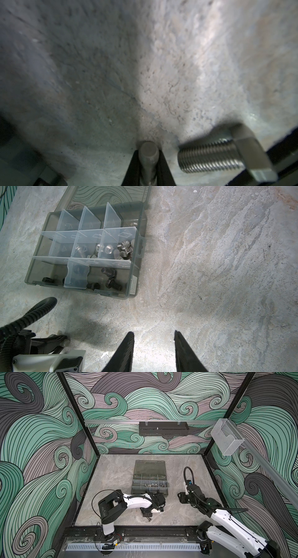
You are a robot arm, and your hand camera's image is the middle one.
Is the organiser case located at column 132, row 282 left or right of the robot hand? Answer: left
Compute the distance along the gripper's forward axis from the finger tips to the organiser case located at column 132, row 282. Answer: 118 millimeters
